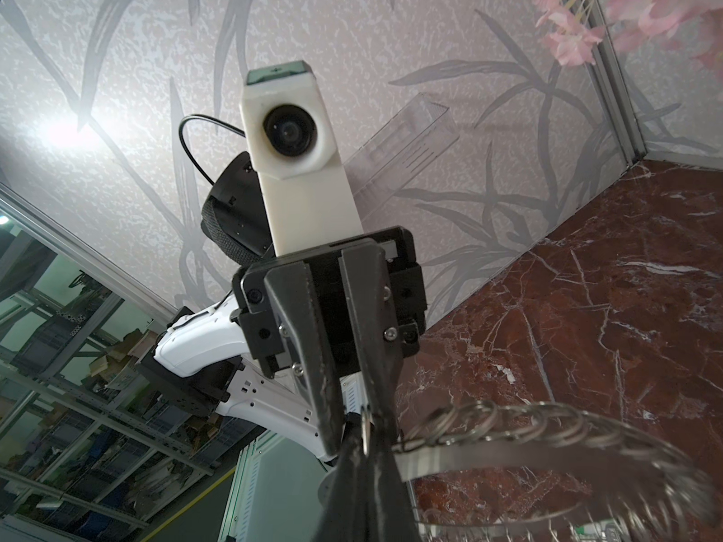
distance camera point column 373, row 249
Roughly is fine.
It's roughly 14 cm from the lens.
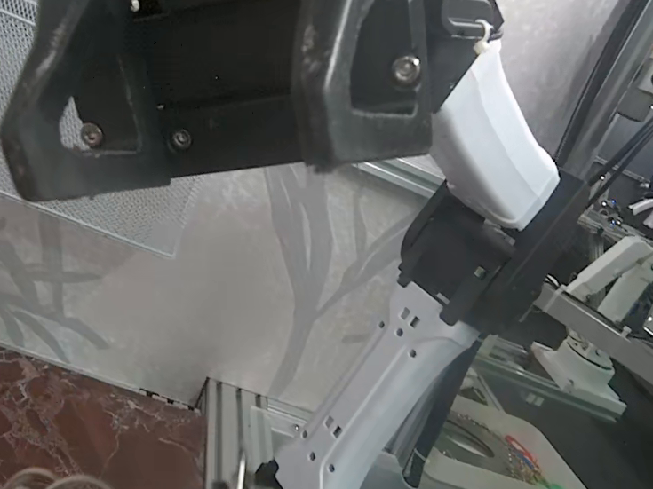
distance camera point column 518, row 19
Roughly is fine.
It's roughly 74 cm from the lens.
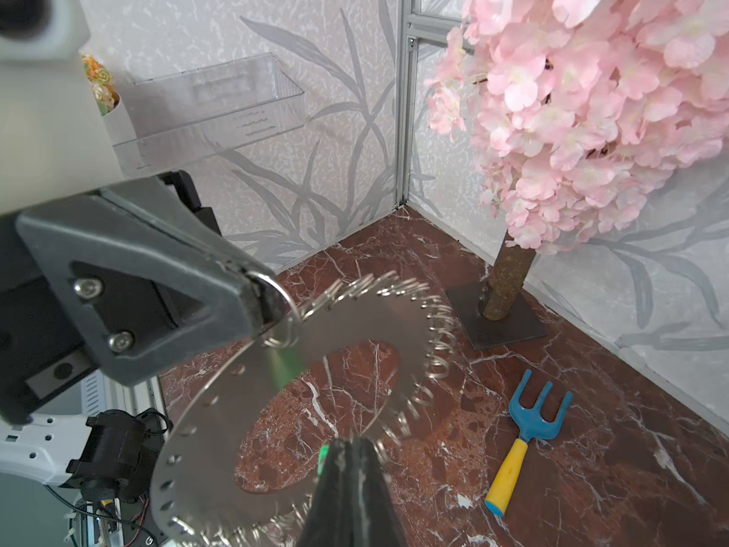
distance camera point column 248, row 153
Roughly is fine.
It's roughly 61 cm from the lens.
